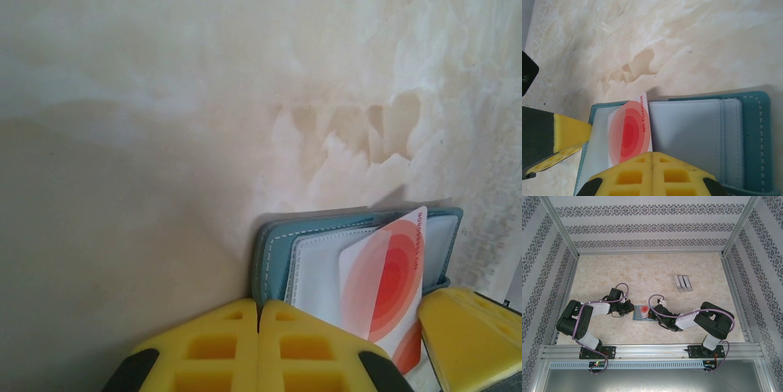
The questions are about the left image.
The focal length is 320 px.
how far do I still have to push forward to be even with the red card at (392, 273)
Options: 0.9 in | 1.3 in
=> 1.3 in
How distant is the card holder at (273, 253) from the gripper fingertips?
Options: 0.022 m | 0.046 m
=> 0.022 m
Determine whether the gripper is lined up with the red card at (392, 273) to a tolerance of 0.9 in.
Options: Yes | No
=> No
